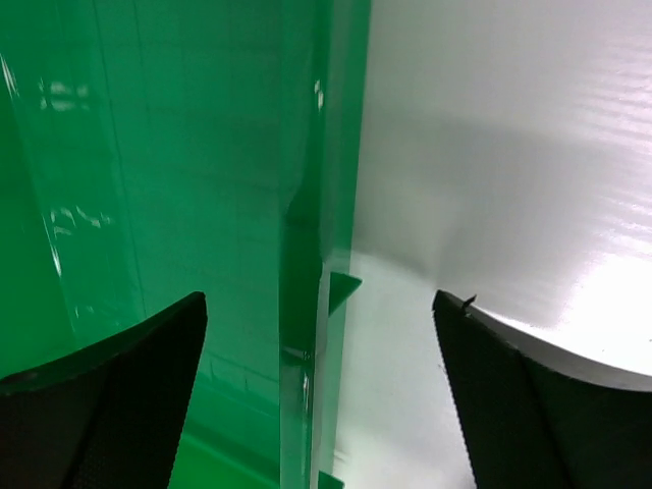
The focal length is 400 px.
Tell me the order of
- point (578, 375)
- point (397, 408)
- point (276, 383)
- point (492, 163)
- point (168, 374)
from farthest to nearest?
point (276, 383)
point (397, 408)
point (492, 163)
point (168, 374)
point (578, 375)

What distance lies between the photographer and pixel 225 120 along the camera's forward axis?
17.1 centimetres

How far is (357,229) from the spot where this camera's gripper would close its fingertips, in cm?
3.6

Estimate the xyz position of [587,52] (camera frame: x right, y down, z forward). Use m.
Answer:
(0.076, -0.055, 0.113)

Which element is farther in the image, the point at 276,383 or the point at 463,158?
the point at 276,383

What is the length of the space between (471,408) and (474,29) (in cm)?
11.5

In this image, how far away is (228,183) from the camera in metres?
0.18

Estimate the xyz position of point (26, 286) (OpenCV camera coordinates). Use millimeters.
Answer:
(-198, 27, 262)

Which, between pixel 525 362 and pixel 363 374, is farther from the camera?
pixel 363 374

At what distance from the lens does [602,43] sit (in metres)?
0.11

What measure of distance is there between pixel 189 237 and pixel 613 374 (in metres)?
0.18

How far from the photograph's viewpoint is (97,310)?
0.899 feet

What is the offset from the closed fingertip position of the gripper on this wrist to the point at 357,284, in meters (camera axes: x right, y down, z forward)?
(0.016, -0.004, 0.020)

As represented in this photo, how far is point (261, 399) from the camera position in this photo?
0.752ft

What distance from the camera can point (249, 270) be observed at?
19.6cm

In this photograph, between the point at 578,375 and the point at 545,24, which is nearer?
the point at 578,375

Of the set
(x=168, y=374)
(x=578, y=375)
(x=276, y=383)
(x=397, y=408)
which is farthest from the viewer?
(x=276, y=383)

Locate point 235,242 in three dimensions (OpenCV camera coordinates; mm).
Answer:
(-43, -1, 193)

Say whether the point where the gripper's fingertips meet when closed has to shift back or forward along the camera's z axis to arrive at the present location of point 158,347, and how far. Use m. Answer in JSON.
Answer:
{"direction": "back", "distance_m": 0.043}

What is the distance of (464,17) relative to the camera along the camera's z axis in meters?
0.12

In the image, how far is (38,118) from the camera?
8.86 inches

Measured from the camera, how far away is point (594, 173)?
122mm

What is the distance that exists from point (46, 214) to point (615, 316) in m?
0.31

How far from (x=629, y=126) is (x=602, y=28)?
29mm

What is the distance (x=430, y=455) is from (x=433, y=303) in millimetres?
84

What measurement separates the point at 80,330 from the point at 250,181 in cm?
20.8

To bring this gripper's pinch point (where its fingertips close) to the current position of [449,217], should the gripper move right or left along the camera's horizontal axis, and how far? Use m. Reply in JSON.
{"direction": "right", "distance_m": 0.048}
